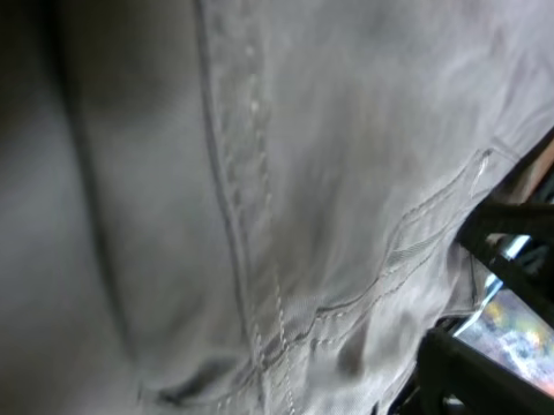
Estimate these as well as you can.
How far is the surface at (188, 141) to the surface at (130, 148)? about 11 millimeters
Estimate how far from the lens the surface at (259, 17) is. about 68 millimeters
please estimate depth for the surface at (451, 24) about 113 millimeters
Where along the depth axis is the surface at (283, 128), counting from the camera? about 88 millimeters
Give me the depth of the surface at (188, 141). about 71 millimeters
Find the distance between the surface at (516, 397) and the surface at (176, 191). about 69 millimeters
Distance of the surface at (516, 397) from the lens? about 60 millimeters
